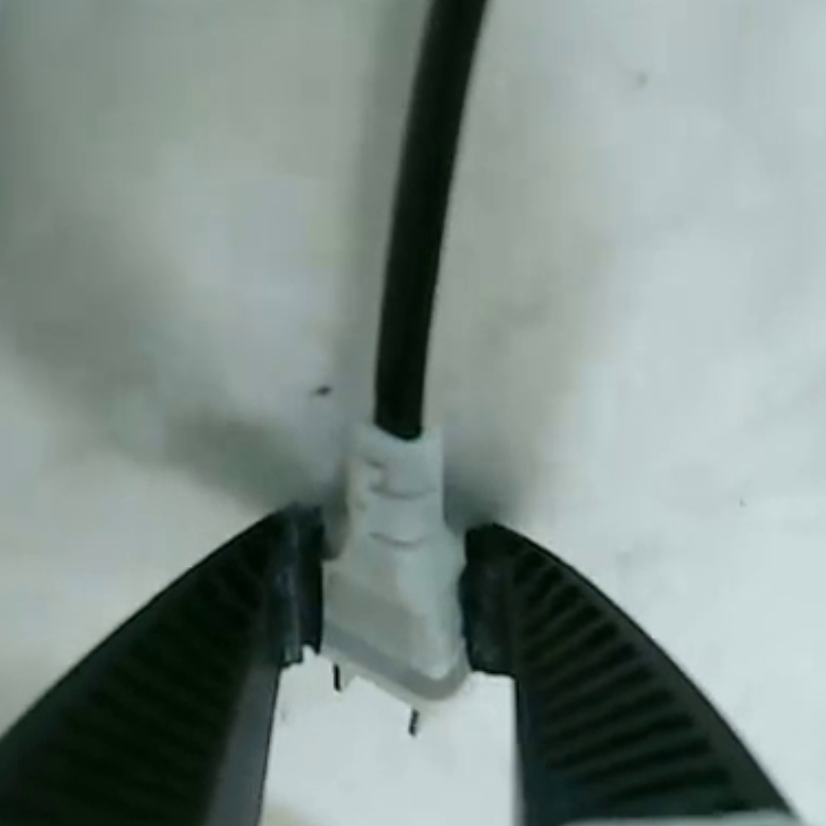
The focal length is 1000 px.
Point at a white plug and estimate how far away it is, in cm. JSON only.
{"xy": [392, 630], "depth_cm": 12.3}
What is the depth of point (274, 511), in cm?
12.5
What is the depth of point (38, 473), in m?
0.127
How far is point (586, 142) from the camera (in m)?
0.082
